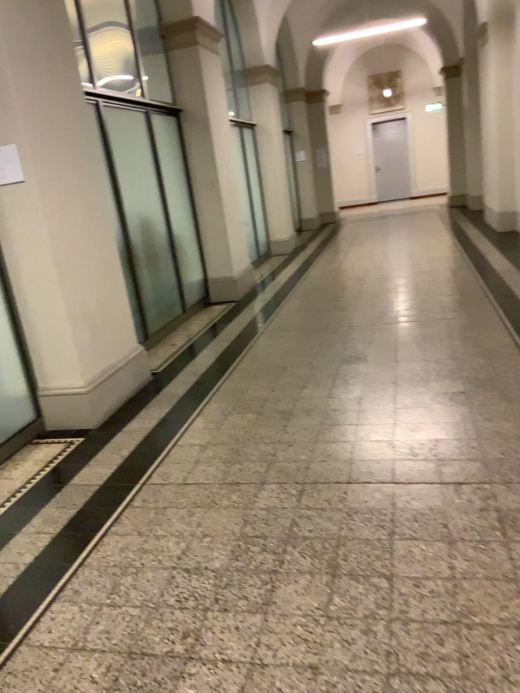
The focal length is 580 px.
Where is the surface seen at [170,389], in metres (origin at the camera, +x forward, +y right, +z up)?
(4.12, -0.63, -0.36)

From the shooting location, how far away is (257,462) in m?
2.91

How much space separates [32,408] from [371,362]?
231cm

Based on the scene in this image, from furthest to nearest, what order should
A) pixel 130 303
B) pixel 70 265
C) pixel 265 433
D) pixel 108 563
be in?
pixel 130 303 > pixel 70 265 > pixel 265 433 > pixel 108 563

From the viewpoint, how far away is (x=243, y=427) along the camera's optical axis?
334 cm

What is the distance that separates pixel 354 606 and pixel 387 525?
46 centimetres

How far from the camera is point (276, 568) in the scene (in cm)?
211

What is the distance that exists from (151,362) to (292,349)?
3.81ft

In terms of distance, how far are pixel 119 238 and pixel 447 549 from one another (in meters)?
3.01

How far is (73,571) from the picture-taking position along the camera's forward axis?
89.1 inches

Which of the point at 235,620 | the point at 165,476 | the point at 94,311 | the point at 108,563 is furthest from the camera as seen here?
the point at 94,311

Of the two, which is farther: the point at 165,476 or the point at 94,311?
the point at 94,311

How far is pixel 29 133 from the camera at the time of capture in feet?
10.7

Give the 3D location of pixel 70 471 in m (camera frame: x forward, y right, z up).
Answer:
(3.12, -1.02, -0.72)

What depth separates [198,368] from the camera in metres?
4.49

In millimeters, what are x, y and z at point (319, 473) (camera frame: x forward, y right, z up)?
(2729, 288, -638)

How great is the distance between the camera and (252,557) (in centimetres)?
219

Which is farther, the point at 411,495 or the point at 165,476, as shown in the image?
the point at 165,476

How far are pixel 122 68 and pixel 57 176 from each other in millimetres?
1956

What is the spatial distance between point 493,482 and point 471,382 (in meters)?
1.17

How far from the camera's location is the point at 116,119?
486 centimetres

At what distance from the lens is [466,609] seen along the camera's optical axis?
5.91 ft

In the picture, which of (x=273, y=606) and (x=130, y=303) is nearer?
(x=273, y=606)
